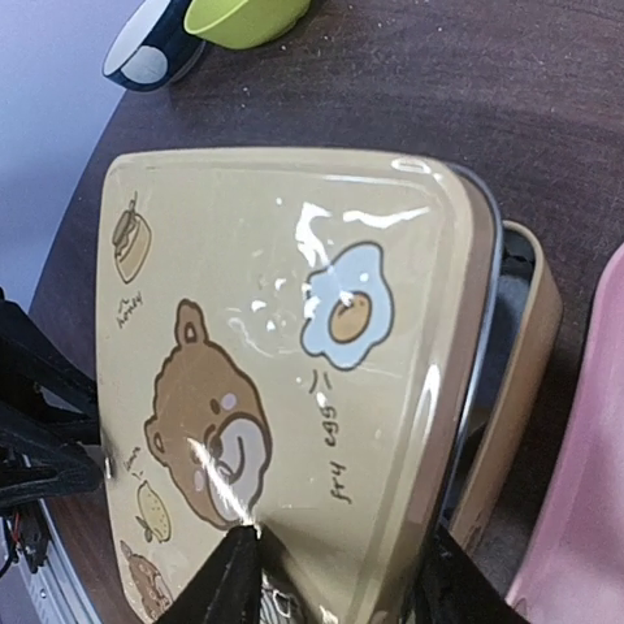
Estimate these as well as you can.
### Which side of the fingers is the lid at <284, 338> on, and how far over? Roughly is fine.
About 1 centimeter left.

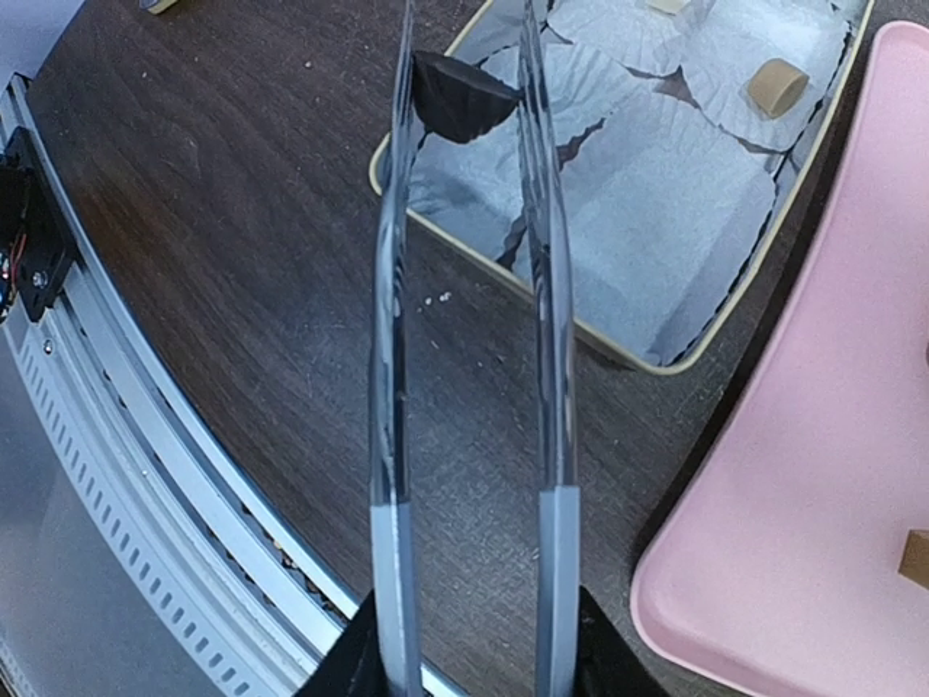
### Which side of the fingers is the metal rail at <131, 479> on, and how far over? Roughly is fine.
About 20 centimeters left.

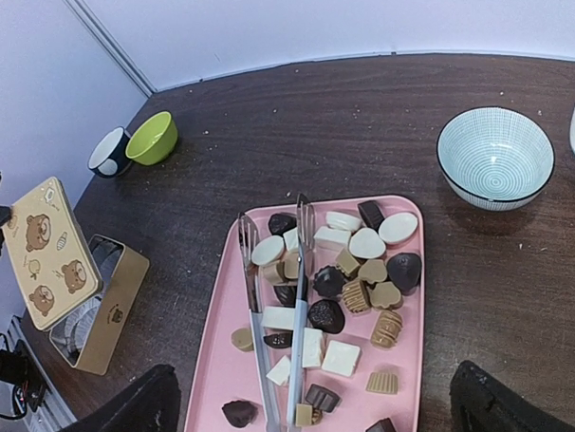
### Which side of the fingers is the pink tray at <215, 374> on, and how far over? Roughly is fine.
About 10 centimeters left.

